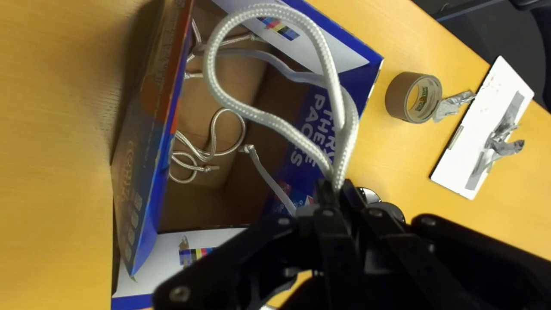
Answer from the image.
(1) Give me the depth of the spot at pixel (328, 263). Answer in cm. Reply in plain English.
Solution: It's roughly 9.0cm from the lens.
(2) Tell me which of the spot at pixel (55, 268) and the spot at pixel (304, 155) sits nearer to the lens. Reply in plain English.
Solution: I'd say the spot at pixel (304, 155).
(3) Determine the distance from the spot at pixel (462, 169) to the spot at pixel (55, 268). Answer in cm. Reply in plain English.
Solution: It comes to 82.1cm.
(4) Need the closer of the spot at pixel (416, 207) and the spot at pixel (365, 292) to the camera. Reply in plain English.
Solution: The spot at pixel (365, 292) is nearer.
